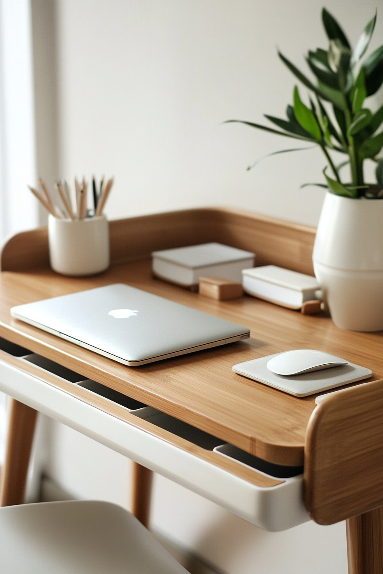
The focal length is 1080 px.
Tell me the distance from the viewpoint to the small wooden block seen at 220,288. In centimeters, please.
Roughly 162.0cm.
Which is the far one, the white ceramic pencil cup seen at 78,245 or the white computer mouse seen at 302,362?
The white ceramic pencil cup is further away.
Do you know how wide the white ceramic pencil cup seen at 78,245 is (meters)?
It's about 0.092m across.
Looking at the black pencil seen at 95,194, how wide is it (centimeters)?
About 0.6cm, judging by the image.
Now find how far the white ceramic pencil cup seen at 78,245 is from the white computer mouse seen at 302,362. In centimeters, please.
About 50.7cm, straight-line.
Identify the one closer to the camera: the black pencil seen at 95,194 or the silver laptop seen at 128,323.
Should be the silver laptop.
